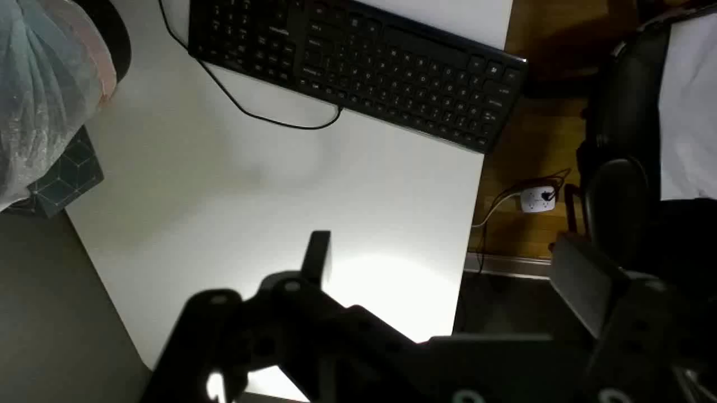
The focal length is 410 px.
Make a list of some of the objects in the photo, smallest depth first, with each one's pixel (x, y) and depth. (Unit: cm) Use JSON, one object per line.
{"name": "clear plastic bag", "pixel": [51, 84], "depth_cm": 46.3}
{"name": "black keyboard", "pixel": [357, 56], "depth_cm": 54.6}
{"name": "dark geometric patterned box", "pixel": [78, 169], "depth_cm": 68.2}
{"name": "black office chair", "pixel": [625, 216], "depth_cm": 69.4}
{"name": "white cloth", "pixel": [688, 102], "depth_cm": 76.6}
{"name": "white power strip", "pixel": [538, 199], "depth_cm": 134.9}

